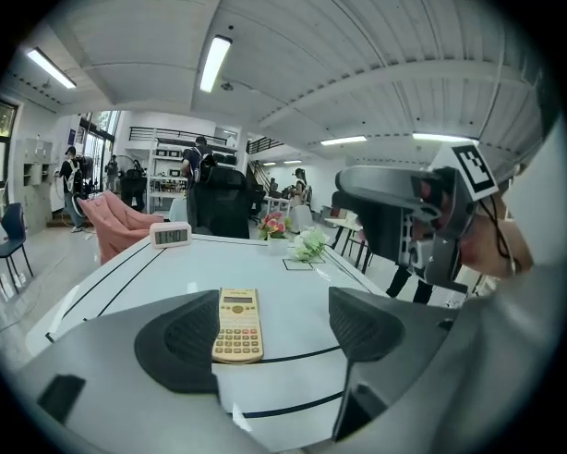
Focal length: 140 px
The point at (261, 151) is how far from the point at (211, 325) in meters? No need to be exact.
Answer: 6.06 m
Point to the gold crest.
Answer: I can't answer that: there isn't a gold crest in the photo.
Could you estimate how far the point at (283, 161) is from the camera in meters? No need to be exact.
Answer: 5.28 m
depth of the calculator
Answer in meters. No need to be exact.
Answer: 0.20 m
